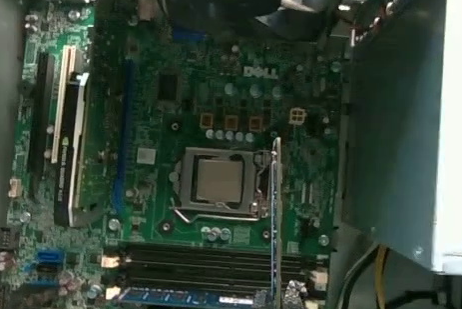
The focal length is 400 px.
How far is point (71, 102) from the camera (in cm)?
22.9
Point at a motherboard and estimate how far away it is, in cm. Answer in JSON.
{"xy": [152, 209], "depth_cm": 29.7}
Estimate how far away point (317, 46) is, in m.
0.299
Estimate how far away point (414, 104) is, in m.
0.189
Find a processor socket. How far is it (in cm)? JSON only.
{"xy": [224, 182], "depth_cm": 29.4}
